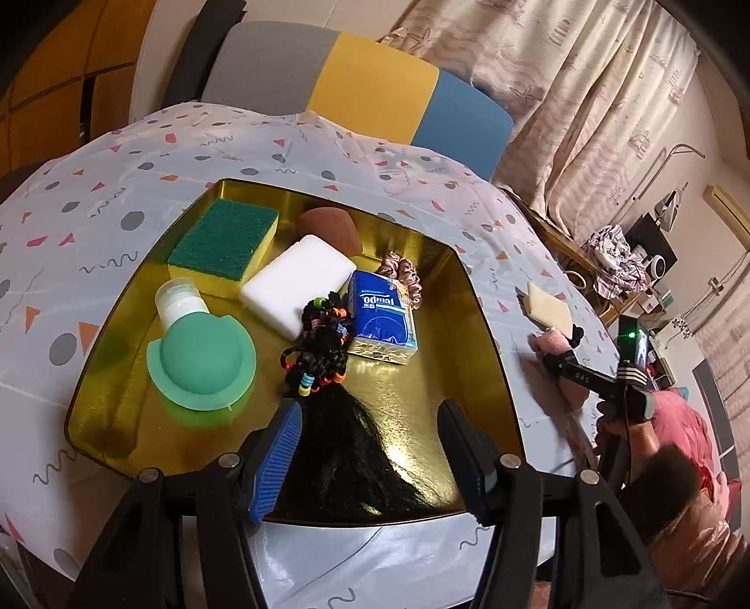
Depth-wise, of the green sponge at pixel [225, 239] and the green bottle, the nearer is the green bottle.
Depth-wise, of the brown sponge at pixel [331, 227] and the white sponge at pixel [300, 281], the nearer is the white sponge.
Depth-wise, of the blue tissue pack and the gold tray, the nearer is the blue tissue pack.
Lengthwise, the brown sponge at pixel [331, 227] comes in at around 6 cm.
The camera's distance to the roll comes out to 36 cm.
